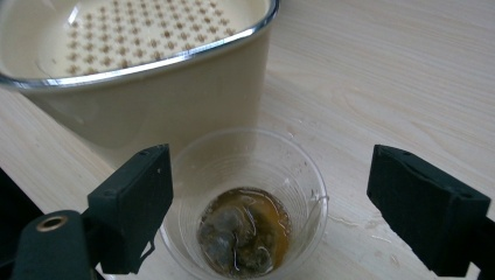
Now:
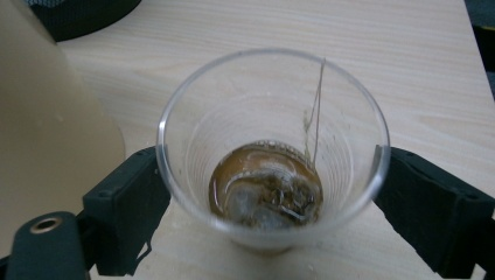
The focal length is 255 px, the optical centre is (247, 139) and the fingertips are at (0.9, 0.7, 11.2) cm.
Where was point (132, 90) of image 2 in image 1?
[264, 86]
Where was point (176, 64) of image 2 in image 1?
[300, 73]
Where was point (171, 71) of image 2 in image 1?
[295, 78]
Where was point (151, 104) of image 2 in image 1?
[278, 100]
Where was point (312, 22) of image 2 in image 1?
[424, 63]
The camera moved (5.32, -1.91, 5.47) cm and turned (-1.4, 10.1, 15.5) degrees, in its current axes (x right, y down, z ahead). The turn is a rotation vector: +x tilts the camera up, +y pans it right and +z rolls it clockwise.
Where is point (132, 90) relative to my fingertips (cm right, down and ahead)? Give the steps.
Same point in image 1: (264, 86)
Lens distortion: small
With the camera's turn undone = (264, 86) rotated by (1.4, -10.1, -15.5) degrees = (204, 82)
Shift in x = 204 − 132 = 72 px
Pixels from centre = 204 − 247 = -43 px
Depth = (focal length × move right − pixels from centre × move ahead) / shift = (255 × 5.32 − (-43) × 5.47) / 72 = (1356.6 − (-235.21)) / 72 = 1591.81 / 72 = 22.1 cm
Right of the camera = (x − centre x) × depth / focal length = (132 − 247) × 22.1 / 255 = -10.0 cm
Down from the camera = (y − centre y) × depth / focal length = (90 − 139) × 22.1 / 255 = -4.2 cm
From the fingertips = (right, down, depth) − fingertips = (-10.0, -4.2, 22.1) − (0.9, 0.7, 11.2) = (-10.9, -4.9, 10.9) cm
Between the fingers? no
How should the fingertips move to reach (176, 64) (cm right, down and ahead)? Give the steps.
Same point in image 1: (300, 73)
Lens distortion: small
With the camera's turn undone = (300, 73) rotated by (1.4, -10.1, -15.5) degrees = (235, 62)
Shift in x = 235 − 176 = 59 px
Pixels from centre = 235 − 247 = -12 px
Depth = (focal length × move right − pixels from centre × move ahead) / shift = (255 × 5.32 − (-12) × 5.47) / 59 = (1356.6 − (-65.64)) / 59 = 1422.24 / 59 = 24.1 cm
Right of the camera = (x − centre x) × depth / focal length = (176 − 247) × 24.1 / 255 = -6.7 cm
Down from the camera = (y − centre y) × depth / focal length = (64 − 139) × 24.1 / 255 = -7.1 cm
From the fingertips = (right, down, depth) − fingertips = (-6.7, -7.1, 24.1) − (0.9, 0.7, 11.2) = (-7.6, -7.8, 12.9) cm
Between the fingers? no
